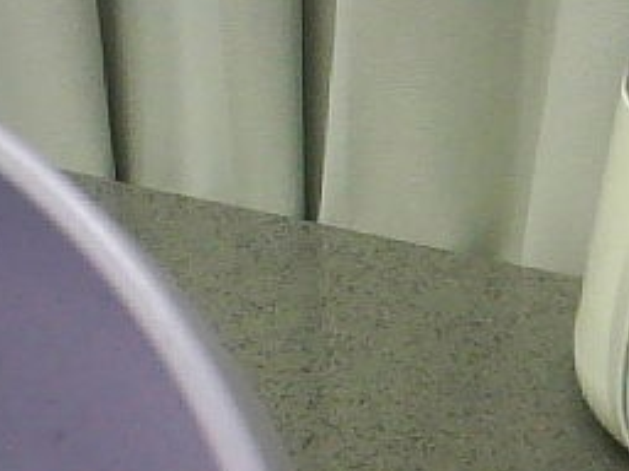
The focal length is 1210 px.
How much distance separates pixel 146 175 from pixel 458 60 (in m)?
0.230

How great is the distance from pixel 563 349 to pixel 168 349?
0.539 meters

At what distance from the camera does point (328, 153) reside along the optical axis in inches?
27.57

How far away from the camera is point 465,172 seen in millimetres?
677

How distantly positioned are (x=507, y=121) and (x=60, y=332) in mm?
552

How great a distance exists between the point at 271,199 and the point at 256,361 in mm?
153

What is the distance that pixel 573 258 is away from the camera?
2.178 ft

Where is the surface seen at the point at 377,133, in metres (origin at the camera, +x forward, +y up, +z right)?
(0.680, 0.056, 0.035)

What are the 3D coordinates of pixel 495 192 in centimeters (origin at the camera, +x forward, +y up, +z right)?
(68.0, 2.4, 10.0)

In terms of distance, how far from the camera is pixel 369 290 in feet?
2.171

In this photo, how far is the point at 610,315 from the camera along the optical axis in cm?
48.5

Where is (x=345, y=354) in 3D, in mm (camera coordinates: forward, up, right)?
(609, -60, 15)

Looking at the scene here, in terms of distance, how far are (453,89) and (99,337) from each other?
54.5 cm

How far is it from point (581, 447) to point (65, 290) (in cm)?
44.8

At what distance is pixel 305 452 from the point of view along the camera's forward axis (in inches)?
21.41

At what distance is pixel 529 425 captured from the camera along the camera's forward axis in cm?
55.7

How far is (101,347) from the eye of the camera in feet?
0.426

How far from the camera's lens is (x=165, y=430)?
0.130 metres
